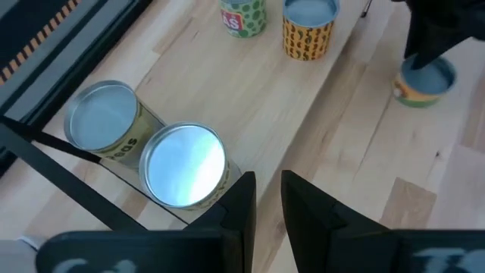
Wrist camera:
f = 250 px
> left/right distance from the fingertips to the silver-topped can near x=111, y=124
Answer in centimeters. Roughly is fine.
left 12 centimeters
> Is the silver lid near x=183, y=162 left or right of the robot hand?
left
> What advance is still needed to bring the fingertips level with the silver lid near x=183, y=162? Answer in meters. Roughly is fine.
0.07 meters
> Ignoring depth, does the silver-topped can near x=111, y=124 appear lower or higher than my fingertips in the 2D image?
higher
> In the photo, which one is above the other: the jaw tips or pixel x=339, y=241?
the jaw tips
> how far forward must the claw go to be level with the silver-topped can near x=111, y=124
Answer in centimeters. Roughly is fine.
10 centimeters
